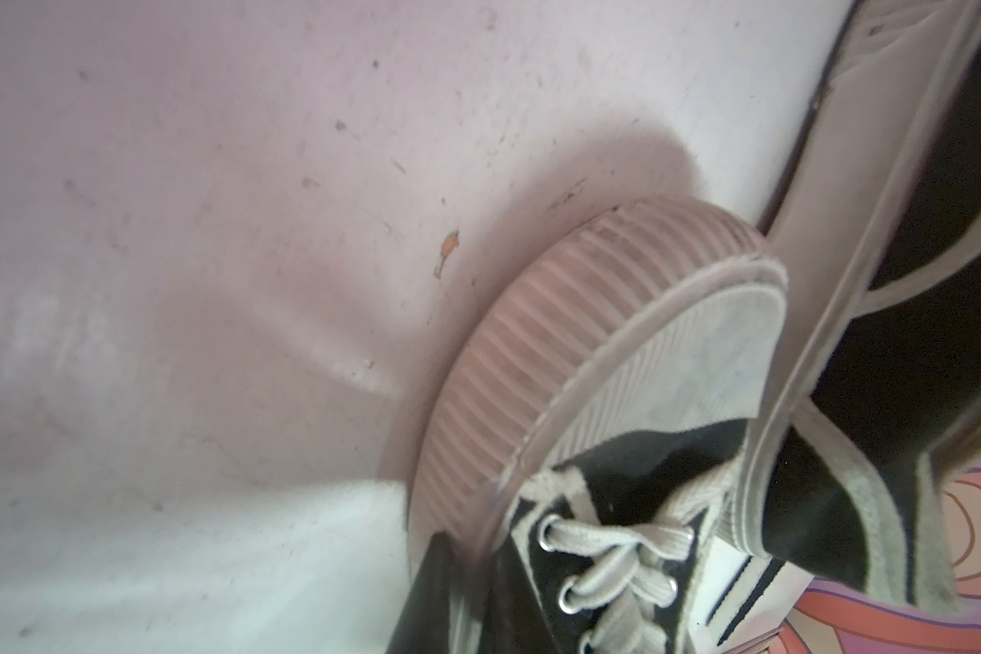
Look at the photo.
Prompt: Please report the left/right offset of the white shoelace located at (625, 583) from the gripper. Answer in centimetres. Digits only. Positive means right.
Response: 4.5

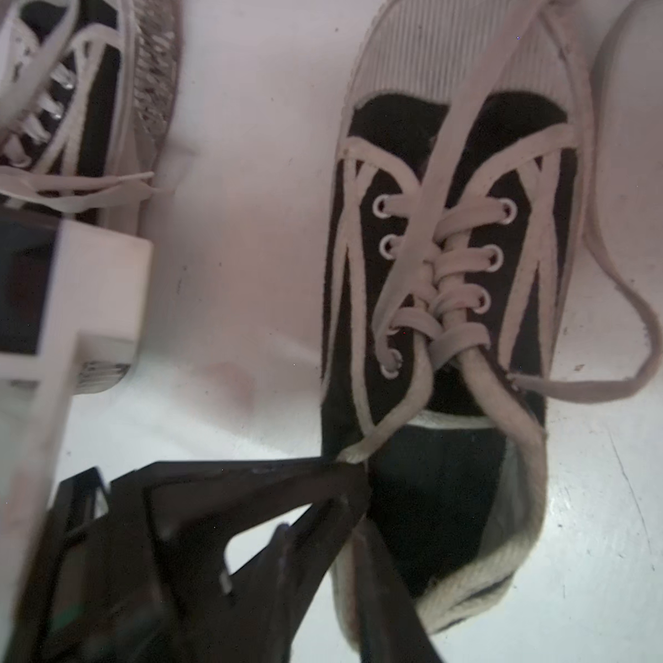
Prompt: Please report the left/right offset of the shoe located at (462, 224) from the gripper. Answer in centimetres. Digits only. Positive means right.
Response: 4.3

